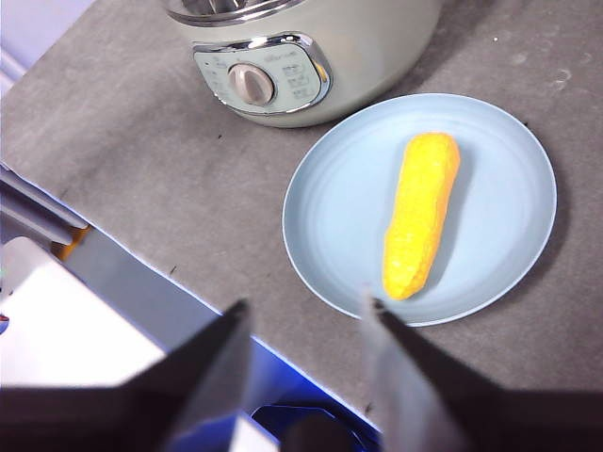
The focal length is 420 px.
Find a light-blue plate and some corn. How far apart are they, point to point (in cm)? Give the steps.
Light-blue plate: pixel (342, 187), depth ≈ 36.8 cm
Corn: pixel (431, 157), depth ≈ 30.7 cm
Offset in the image plane ≈ 6.2 cm
Depth offset = 36.8 - 30.7 = 6.1 cm
Straight-line distance = √(offset in the image plane² + depth offset²) = √(6.2² + 6.1²) = 8.7 cm
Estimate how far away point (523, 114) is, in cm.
34.6
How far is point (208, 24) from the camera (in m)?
0.317
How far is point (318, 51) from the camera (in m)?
0.320
